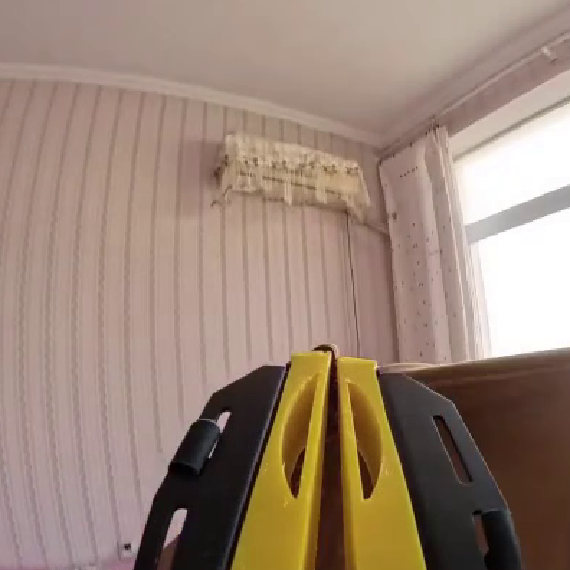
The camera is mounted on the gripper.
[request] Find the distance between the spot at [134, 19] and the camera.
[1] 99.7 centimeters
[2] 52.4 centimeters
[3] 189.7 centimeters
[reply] [3] 189.7 centimeters
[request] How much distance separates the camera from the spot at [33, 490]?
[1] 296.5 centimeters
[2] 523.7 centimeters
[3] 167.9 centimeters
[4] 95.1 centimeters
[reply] [3] 167.9 centimeters
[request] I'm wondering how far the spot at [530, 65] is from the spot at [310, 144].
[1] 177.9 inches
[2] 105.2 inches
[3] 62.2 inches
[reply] [3] 62.2 inches
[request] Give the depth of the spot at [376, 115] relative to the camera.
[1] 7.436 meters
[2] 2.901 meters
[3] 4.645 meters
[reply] [2] 2.901 meters
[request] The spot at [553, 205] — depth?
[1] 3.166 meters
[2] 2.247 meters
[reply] [2] 2.247 meters
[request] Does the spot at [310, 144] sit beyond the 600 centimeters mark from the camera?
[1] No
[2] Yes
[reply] [1] No
